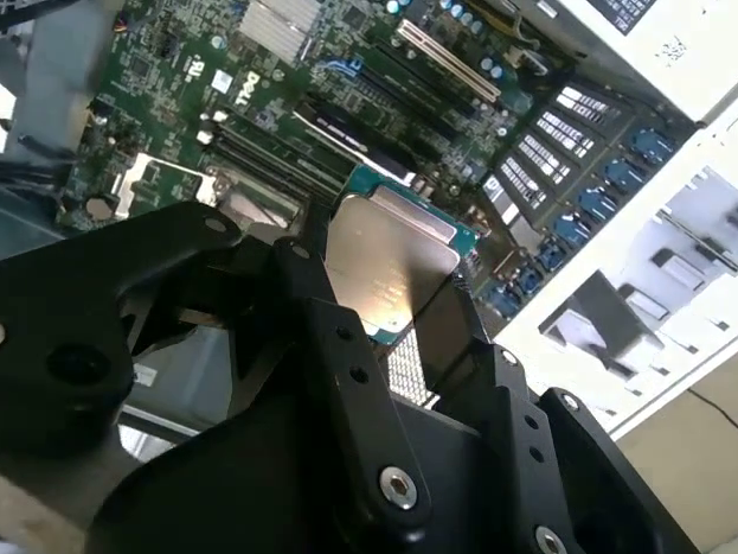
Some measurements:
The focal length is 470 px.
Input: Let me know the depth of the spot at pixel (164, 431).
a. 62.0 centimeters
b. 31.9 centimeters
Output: b
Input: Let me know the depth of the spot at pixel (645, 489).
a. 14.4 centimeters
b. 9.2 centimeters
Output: b
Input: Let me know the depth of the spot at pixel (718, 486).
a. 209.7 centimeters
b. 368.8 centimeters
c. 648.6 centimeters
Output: a
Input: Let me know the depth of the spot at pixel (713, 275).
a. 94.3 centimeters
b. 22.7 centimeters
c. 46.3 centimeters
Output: c
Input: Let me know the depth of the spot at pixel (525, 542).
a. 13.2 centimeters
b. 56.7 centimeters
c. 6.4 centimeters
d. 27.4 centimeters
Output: c
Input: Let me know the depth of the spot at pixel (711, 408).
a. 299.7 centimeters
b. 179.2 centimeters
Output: b
